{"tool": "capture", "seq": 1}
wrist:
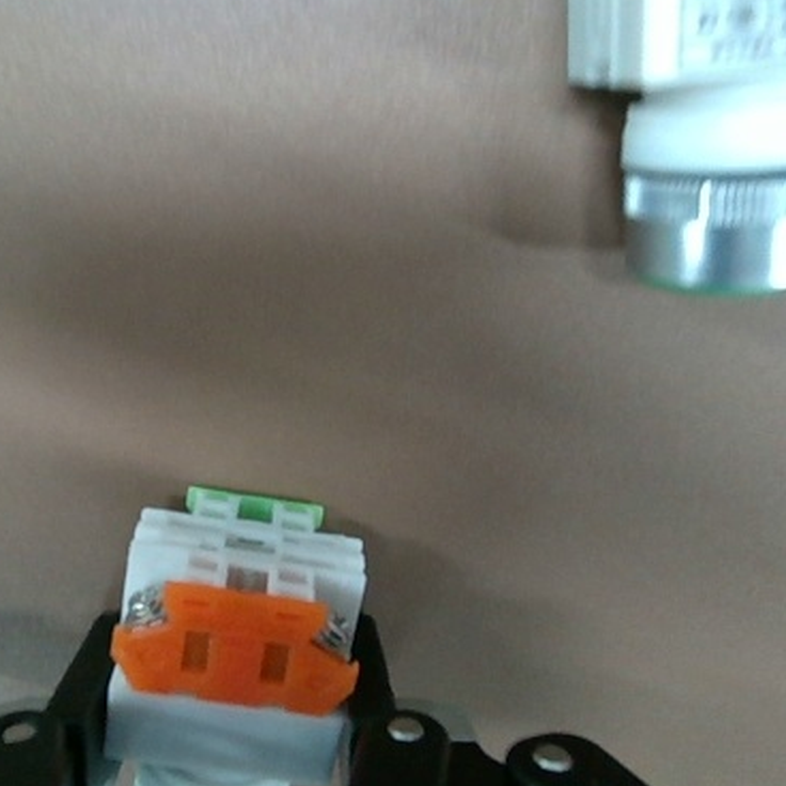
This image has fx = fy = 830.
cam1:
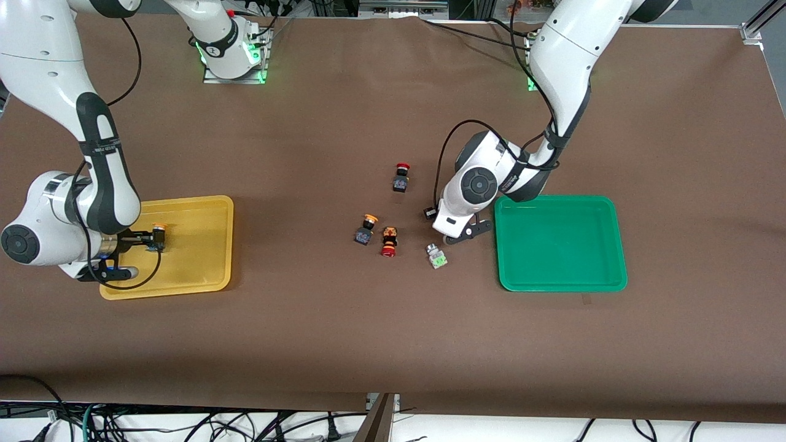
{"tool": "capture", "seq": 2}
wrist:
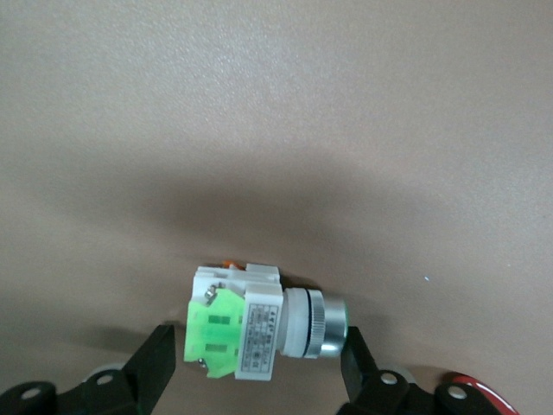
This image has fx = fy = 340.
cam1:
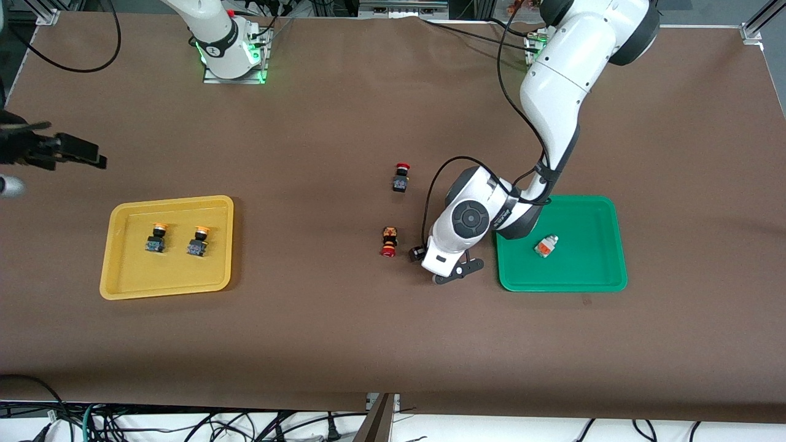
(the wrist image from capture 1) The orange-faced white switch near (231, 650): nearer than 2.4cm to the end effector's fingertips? No.
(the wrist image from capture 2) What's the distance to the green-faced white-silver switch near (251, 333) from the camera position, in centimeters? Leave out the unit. 12.5
